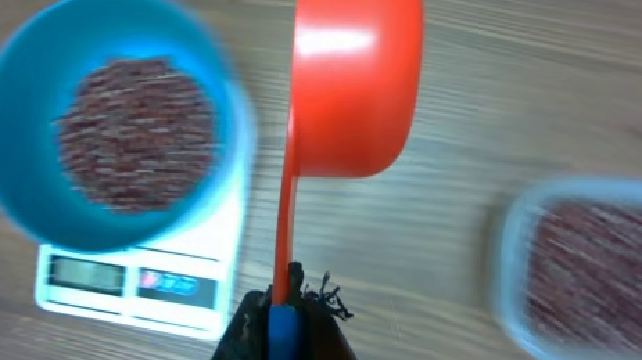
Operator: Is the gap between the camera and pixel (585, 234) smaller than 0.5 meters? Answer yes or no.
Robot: yes
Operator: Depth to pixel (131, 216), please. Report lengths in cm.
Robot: approx. 32.0 centimeters
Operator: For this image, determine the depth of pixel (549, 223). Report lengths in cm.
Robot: approx. 31.4 centimeters
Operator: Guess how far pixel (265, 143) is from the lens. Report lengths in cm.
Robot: approx. 36.6 centimeters
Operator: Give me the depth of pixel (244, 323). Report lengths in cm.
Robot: approx. 7.6 centimeters
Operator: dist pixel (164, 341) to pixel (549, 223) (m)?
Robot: approx. 0.299 meters
